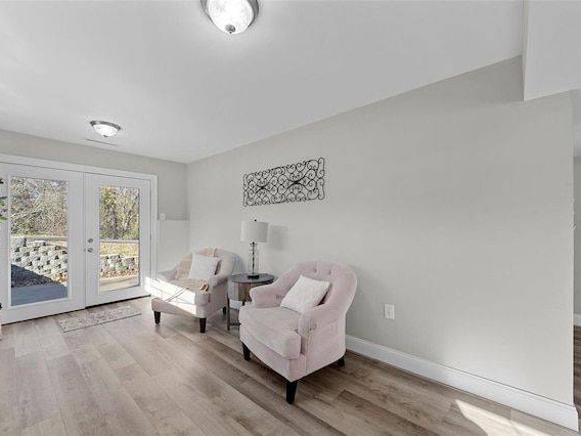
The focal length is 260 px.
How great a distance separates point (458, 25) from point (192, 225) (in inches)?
176

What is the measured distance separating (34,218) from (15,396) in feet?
8.02

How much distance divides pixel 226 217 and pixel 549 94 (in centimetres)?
365

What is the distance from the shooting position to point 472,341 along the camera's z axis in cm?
195

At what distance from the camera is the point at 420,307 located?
2.19m

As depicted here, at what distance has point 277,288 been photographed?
261cm

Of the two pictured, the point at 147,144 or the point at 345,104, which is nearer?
the point at 345,104

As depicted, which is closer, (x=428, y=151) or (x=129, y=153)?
(x=428, y=151)

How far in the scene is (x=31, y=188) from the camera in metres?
3.44

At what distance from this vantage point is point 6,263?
3230 millimetres

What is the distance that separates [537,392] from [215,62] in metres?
3.12

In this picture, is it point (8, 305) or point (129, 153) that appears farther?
point (129, 153)

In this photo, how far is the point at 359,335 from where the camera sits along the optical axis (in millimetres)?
2565

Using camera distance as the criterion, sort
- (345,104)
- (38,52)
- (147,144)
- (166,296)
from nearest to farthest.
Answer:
(38,52), (345,104), (166,296), (147,144)

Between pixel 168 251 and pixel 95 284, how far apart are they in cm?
110

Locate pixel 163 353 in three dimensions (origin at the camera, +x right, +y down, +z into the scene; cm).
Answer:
(-123, 131, 254)

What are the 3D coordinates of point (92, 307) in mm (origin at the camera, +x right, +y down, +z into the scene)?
(-2938, 1328, 3893)

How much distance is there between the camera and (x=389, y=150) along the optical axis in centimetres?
240

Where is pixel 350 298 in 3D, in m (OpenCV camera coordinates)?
(0.49, 0.66, 2.18)

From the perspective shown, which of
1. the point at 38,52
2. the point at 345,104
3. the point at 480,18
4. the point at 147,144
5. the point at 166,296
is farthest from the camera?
the point at 147,144

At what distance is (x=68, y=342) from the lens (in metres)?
2.75

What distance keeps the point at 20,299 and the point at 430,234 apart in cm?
484

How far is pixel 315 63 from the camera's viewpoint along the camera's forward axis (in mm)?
1922
